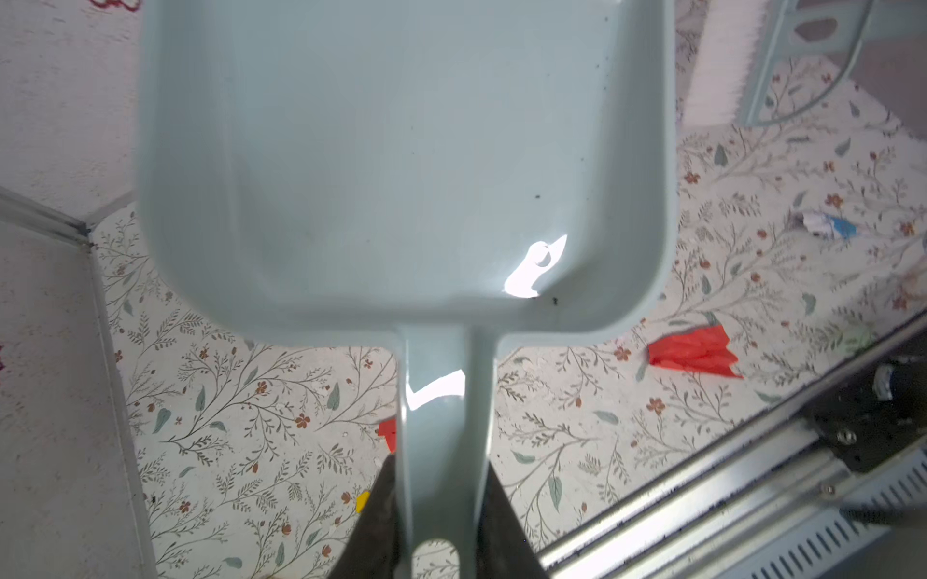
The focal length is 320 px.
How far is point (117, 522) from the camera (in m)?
0.439
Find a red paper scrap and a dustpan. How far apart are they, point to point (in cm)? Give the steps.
Red paper scrap: at (693, 351), depth ≈ 38.7 cm
Dustpan: at (407, 170), depth ≈ 9.1 cm
Difference across the image ≈ 33.2 cm
Depth difference = 38.7 - 9.1 = 29.6 cm
Total distance = sqrt(difference across the image^2 + depth difference^2) = sqrt(33.2^2 + 29.6^2) = 44.5 cm
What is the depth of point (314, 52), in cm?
8.5
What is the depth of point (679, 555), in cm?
34.3
